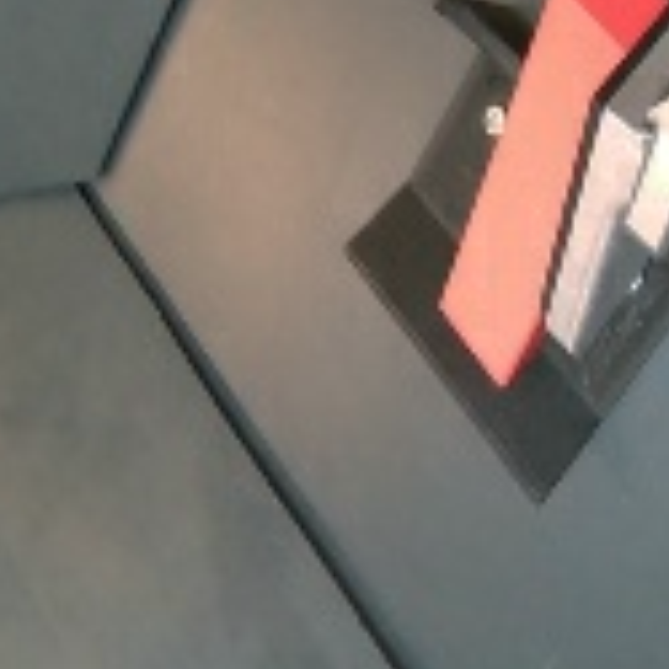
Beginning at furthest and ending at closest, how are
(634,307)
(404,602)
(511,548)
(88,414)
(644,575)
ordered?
(88,414)
(404,602)
(511,548)
(644,575)
(634,307)

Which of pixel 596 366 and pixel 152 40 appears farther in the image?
pixel 152 40

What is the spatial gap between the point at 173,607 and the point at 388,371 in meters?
0.144

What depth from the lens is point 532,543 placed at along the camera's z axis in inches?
15.52

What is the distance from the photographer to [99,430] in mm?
466

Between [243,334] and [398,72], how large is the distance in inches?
5.62

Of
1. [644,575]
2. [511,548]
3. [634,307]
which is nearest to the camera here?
[634,307]

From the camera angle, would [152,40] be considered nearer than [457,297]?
No

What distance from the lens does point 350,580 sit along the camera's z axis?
45.1 centimetres

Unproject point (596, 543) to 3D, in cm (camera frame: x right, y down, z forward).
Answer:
(11.8, 7.0, 37.9)

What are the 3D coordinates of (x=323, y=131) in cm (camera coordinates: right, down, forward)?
(-0.5, -7.8, 42.0)

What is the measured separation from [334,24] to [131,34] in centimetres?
12.3

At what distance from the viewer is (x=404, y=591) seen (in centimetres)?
43.5

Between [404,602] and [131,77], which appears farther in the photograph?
[131,77]

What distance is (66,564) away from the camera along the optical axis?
17.56 inches

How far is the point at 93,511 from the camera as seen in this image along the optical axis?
454mm

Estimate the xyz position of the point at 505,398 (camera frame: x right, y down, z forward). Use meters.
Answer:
(0.074, 0.020, 0.362)

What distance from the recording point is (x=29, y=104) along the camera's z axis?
0.472 meters

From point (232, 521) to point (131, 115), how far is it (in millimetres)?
186

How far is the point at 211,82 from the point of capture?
0.452 metres

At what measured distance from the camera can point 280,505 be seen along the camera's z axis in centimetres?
45.6

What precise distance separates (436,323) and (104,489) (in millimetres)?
201

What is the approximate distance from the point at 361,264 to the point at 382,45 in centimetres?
8.4
